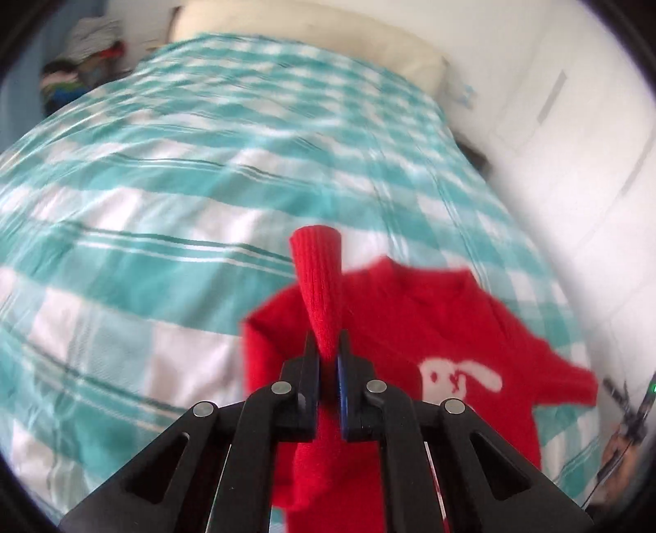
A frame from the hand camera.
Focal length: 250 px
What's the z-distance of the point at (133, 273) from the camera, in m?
0.217 meters

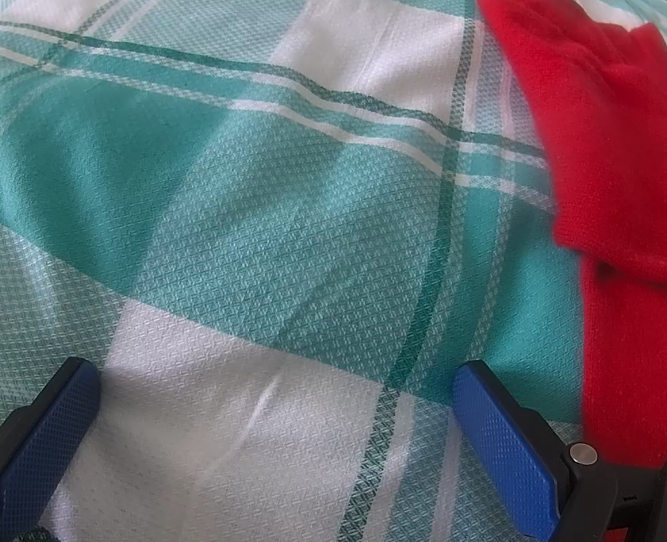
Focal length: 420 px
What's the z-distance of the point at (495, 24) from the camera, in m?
0.161 meters

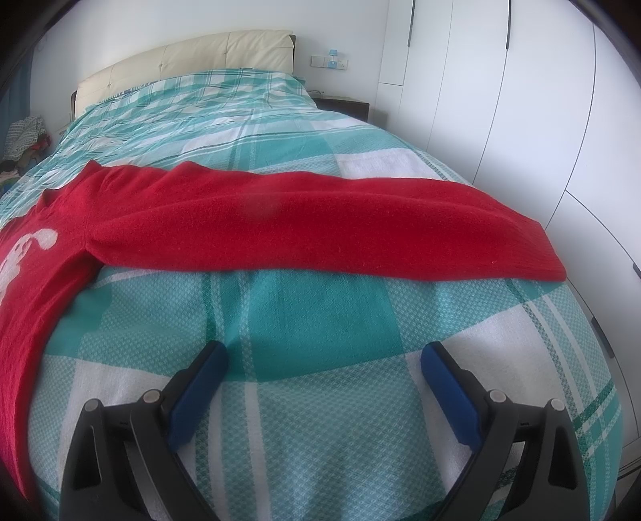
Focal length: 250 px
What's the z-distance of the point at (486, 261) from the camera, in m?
0.120 meters

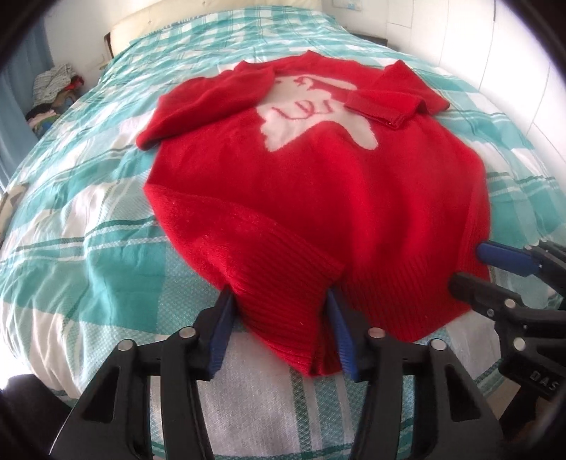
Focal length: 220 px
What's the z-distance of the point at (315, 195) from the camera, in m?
0.144 meters

